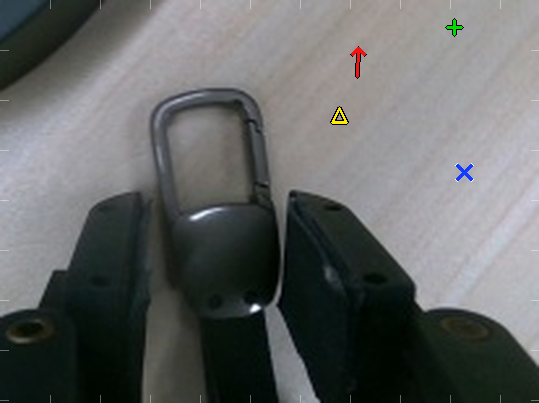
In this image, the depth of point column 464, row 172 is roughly 12.7 centimetres.
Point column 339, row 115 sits 11.9 centimetres from the camera.
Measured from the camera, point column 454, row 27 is 12.4 centimetres away.
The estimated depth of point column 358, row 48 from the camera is 11.9 centimetres.
